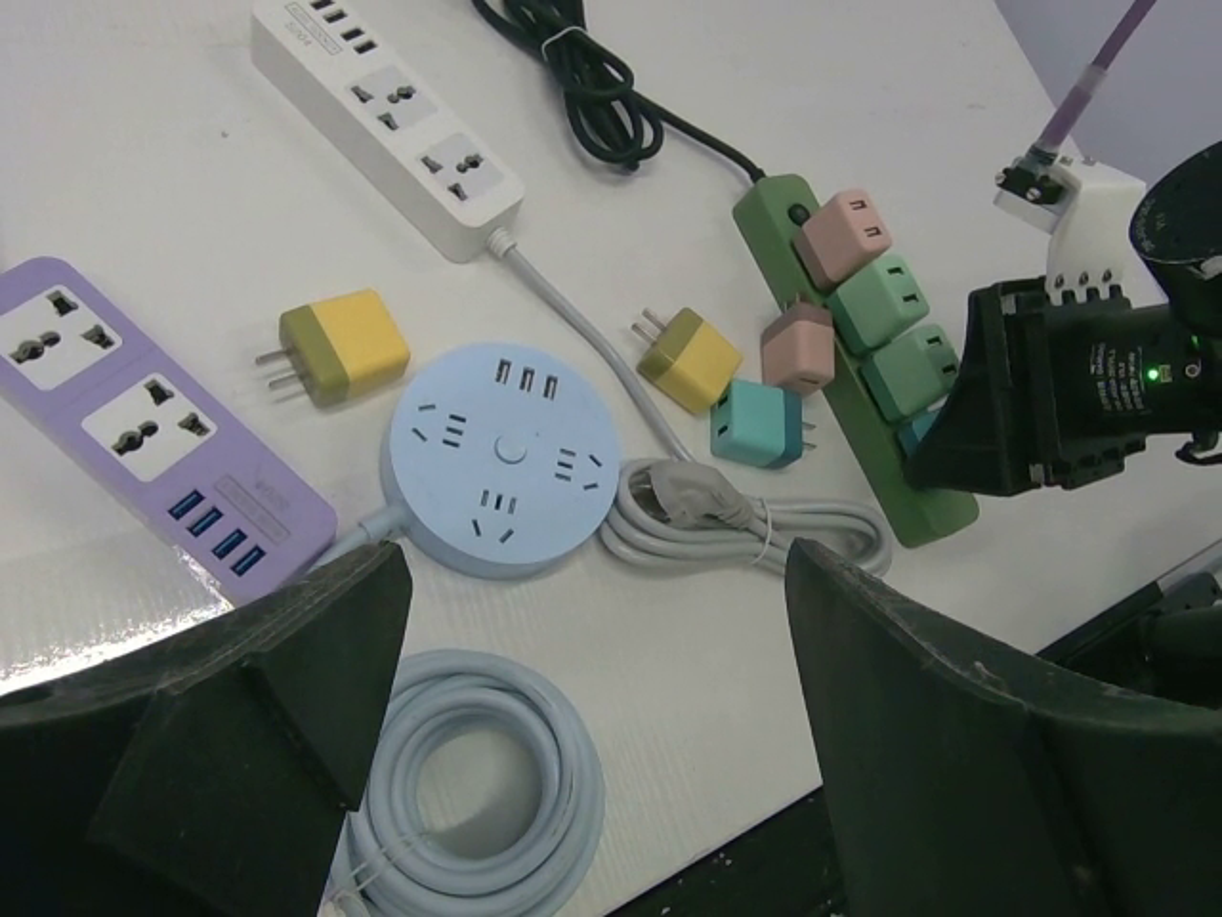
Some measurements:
How far away from the viewer does the round blue power strip at pixel (503, 444) sit? Round it. Spell it out. -> thirty-four centimetres
What distance separates the teal plug at pixel (757, 419) from the camera? Round it. Spell it out. -> forty-one centimetres
Across, is the teal plug at pixel (757, 419) bigger than 3 centimetres? Return a boolean. -> true
Depth of the green power strip at pixel (923, 516) from the viewer? Round it. Spell it out. -> forty-three centimetres
